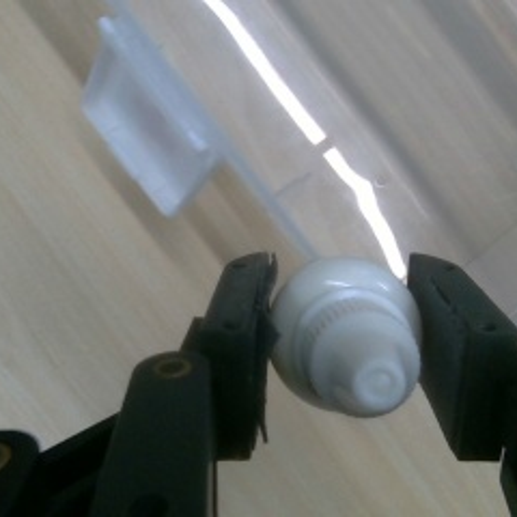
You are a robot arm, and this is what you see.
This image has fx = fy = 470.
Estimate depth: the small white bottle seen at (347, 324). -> Roughly 0.08 metres
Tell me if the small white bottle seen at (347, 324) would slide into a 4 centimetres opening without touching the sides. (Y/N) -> Y
